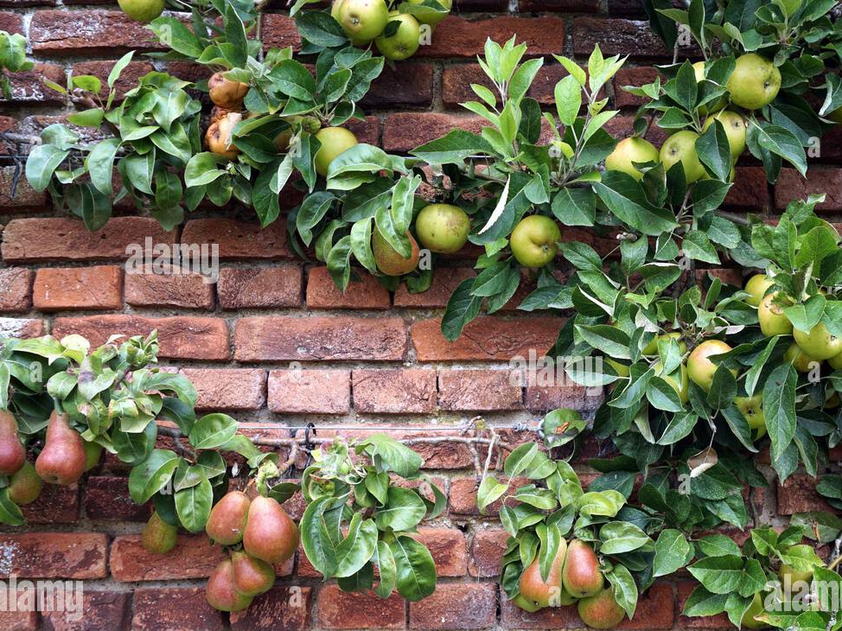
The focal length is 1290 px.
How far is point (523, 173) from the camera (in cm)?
161.4
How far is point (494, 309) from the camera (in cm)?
166.2
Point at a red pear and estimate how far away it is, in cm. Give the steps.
Pixel: (61, 453)
Edge pixels: (60, 413), (61, 483)
Size in pixels = √((61 − 60)² + (483 − 413)²) = 70 px
Actual size ≈ 8.4 cm
Distance = focal length × actual size / size in pixels = 1290 × 8.4 / 70 = 154.8 cm
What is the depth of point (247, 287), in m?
1.712
